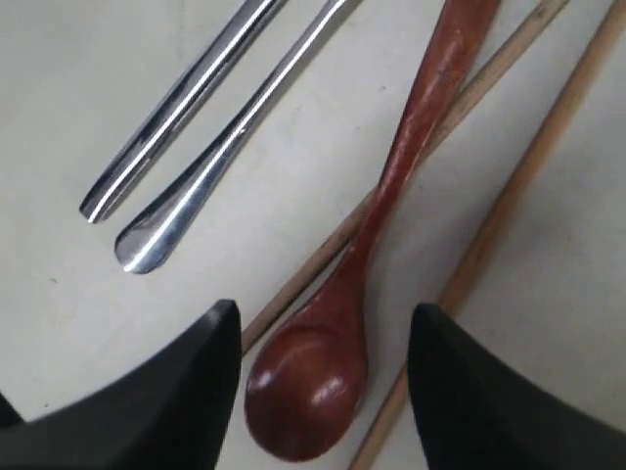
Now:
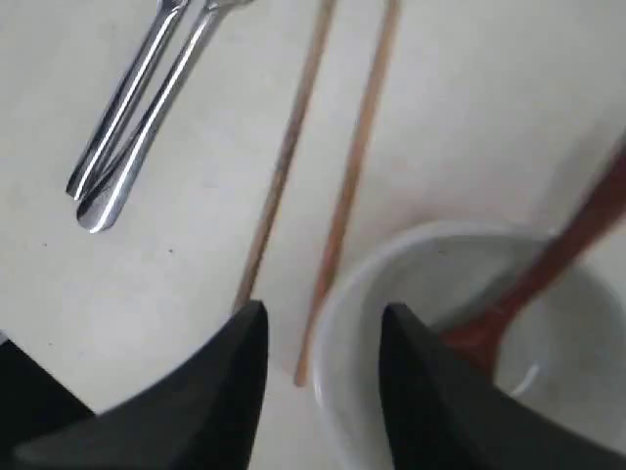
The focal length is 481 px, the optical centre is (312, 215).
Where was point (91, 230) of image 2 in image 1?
[126, 269]
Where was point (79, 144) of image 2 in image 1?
[127, 152]
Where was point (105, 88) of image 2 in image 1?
[170, 81]
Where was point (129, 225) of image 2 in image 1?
[180, 269]
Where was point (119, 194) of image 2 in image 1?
[172, 226]
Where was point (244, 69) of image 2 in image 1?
[369, 76]
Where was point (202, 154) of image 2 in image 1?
[292, 189]
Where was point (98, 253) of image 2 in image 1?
[134, 298]
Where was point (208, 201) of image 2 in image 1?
[291, 254]
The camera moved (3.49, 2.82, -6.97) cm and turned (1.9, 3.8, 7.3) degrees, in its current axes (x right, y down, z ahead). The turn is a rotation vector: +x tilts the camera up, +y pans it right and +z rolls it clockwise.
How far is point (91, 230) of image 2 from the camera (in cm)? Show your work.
Same point in image 1: (126, 269)
Lens distortion: small
With the camera's turn undone = (126, 269) rotated by (-1.9, -3.8, -7.3) degrees = (97, 313)
Parallax in y = 313 − 230 = 83 px
Pixels from centre = 313 − 215 = 98 px
Depth = (focal length × move down − pixels from centre × move ahead) ÷ parallax = (481 × 2.82 − 98 × (-6.97)) ÷ 83 = (1356.42 − (-683.06)) ÷ 83 = 2039.48 ÷ 83 = 24.6 cm
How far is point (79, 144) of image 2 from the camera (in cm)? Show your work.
Same point in image 1: (127, 152)
Lens distortion: small
With the camera's turn undone = (127, 152) rotated by (-1.9, -3.8, -7.3) degrees = (84, 193)
Parallax in y = 193 − 144 = 49 px
Pixels from centre = 193 − 215 = -22 px
Depth = (focal length × move down − pixels from centre × move ahead) ÷ parallax = (481 × 2.82 − (-22) × (-6.97)) ÷ 49 = (1356.42 − 153.34) ÷ 49 = 1203.08 ÷ 49 = 24.6 cm
